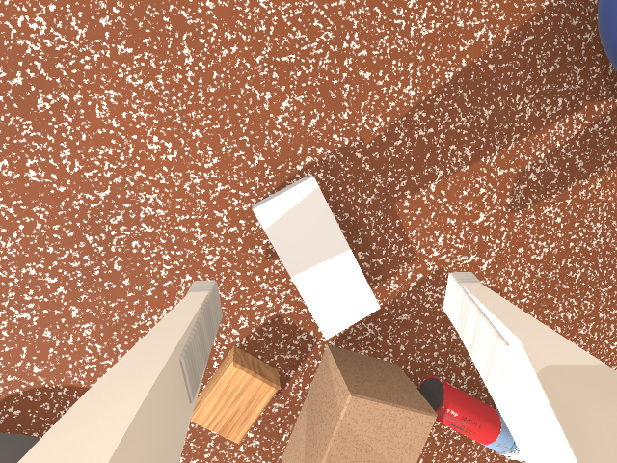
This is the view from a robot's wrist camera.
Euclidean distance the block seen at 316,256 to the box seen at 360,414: 6.9 centimetres.
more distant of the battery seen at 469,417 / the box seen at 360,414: The battery.
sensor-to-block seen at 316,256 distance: 14.9 centimetres.
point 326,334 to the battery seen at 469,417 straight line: 9.6 centimetres.
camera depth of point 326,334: 15.6 centimetres.
